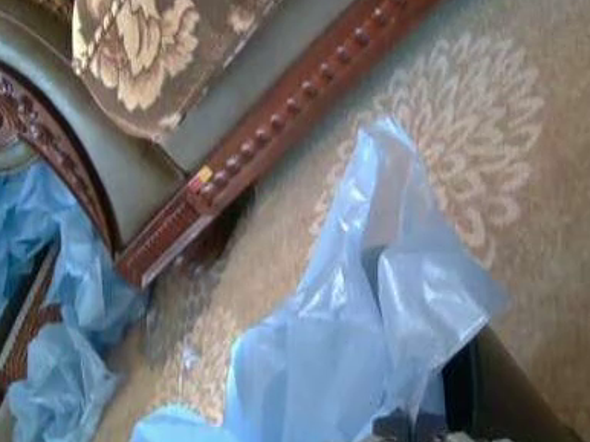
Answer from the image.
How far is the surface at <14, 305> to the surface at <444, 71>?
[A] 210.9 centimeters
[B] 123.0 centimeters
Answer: B
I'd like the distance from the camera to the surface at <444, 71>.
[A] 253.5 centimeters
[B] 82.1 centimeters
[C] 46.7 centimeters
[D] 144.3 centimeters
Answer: B
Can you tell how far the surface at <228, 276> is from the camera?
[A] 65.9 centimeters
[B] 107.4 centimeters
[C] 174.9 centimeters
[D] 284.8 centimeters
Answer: B
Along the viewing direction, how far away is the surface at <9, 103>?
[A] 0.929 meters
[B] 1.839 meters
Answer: A
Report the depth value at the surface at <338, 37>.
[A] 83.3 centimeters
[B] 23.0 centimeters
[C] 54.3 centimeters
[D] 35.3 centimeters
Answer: A
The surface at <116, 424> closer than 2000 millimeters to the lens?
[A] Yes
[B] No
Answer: A
